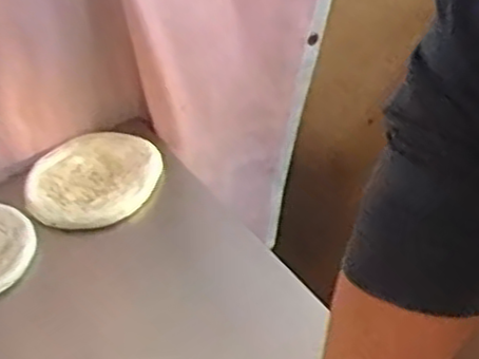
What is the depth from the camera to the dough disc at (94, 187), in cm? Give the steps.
Edges: (24, 181), (160, 181)
True span parallel to the image plane ≈ 13.1 cm
Span in pixels = 160 - 24 = 136 px
Focal length ≈ 750 px
Distance from the camera = focal length * true span / span in pixels = 750 * 13.1 / 136 = 72.2 cm
